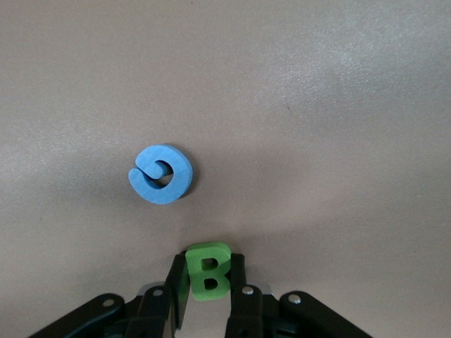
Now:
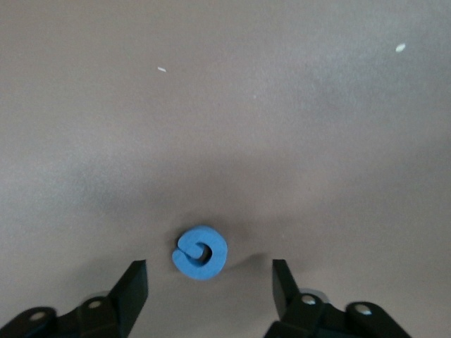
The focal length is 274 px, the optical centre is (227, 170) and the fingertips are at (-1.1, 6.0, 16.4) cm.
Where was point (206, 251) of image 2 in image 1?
[167, 173]
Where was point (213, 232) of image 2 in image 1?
[177, 151]
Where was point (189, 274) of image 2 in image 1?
[147, 197]
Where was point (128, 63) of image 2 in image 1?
out of view
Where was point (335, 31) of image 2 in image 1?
out of view
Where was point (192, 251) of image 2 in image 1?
[151, 169]
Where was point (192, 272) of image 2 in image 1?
[150, 195]
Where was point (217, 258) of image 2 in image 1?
[179, 179]
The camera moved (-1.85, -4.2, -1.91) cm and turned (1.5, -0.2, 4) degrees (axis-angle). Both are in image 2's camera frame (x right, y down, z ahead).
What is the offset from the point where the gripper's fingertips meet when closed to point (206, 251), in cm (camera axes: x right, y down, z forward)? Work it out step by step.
Same point in image 1: (167, 173)
Lens distortion: small
With the camera's turn undone = (167, 173) rotated by (-1.5, 0.2, -4) degrees = (169, 184)
Shift in y = 184 - 251 = -67 px
Pixels from centre = 184 - 170 = 14 px
Depth = (focal length × move down - pixels from centre × move ahead) / shift = (274 × (-4.2) - 14 × (-1.91)) / (-67) = (-1150.8 - (-26.74)) / (-67) = -1124.06 / (-67) = 16.8 cm
Right of the camera = (x - centre x) × depth / focal length = (206 - 227) × 16.8 / 274 = -1.3 cm
Down from the camera = (y - centre y) × depth / focal length = (251 - 170) × 16.8 / 274 = 5.0 cm
From the fingertips = (right, down, depth) - fingertips = (-1.3, 5.0, 16.8) - (-1.1, 6.0, 16.4) = (-0.2, -1.0, 0.4) cm
If I closed now, would that point be between the fingertips? yes
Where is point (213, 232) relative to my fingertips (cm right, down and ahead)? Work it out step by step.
Same point in image 1: (177, 151)
Lens distortion: small
With the camera's turn undone = (177, 151) rotated by (-1.5, 0.2, -4) degrees = (177, 162)
Shift in y = 162 - 232 = -70 px
Pixels from centre = 162 - 170 = -8 px
Depth = (focal length × move down - pixels from centre × move ahead) / shift = (274 × (-4.2) - (-8) × (-1.91)) / (-70) = (-1150.8 - 15.28) / (-70) = -1166.08 / (-70) = 16.7 cm
Right of the camera = (x - centre x) × depth / focal length = (213 - 227) × 16.7 / 274 = -0.9 cm
Down from the camera = (y - centre y) × depth / focal length = (232 - 170) × 16.7 / 274 = 3.8 cm
From the fingertips = (right, down, depth) - fingertips = (-0.9, 3.8, 16.7) - (-1.1, 6.0, 16.4) = (0.2, -2.2, 0.3) cm
If I closed now, would that point be between the fingertips? no
